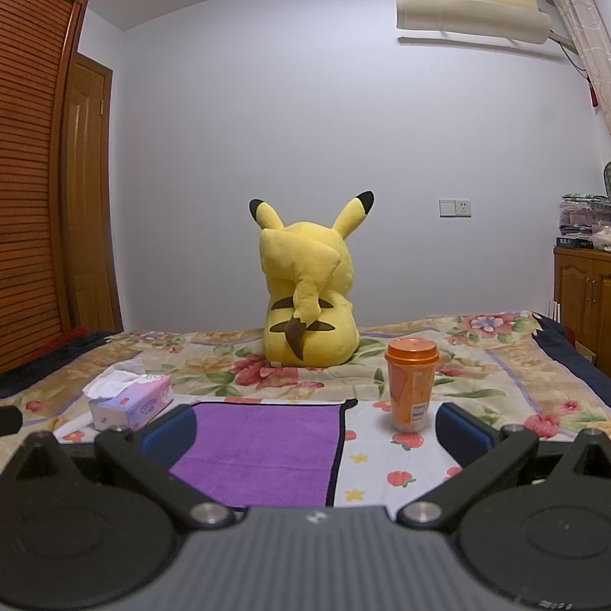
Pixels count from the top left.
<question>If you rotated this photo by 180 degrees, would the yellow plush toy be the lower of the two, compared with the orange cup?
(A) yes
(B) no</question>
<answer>(A) yes</answer>
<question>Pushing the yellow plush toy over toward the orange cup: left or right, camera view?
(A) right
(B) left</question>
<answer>(A) right</answer>
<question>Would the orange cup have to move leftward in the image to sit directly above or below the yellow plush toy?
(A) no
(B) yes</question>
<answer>(B) yes</answer>
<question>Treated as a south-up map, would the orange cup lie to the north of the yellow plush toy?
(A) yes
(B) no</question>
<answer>(A) yes</answer>
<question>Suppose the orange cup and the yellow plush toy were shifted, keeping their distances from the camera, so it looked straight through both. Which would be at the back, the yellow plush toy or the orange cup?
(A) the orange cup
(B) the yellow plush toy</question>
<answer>(B) the yellow plush toy</answer>
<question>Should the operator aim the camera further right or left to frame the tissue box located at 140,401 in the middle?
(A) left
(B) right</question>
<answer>(A) left</answer>
